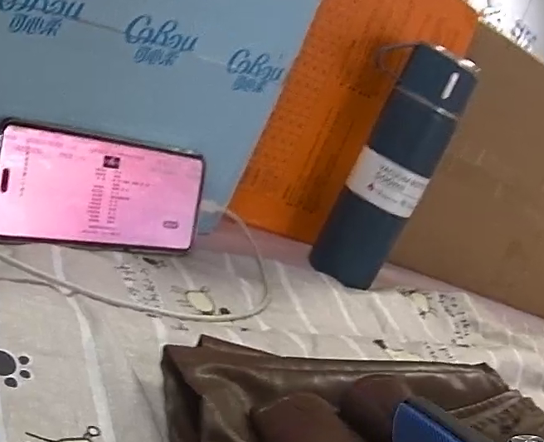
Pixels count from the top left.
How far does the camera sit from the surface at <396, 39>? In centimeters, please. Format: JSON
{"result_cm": 55.2}
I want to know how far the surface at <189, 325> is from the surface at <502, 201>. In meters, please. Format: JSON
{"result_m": 0.473}
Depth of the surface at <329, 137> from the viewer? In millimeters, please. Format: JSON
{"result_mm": 572}
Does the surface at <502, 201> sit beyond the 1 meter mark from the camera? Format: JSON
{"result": false}
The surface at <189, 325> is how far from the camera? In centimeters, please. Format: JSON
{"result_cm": 34.4}
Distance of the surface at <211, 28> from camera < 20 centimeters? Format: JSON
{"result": false}
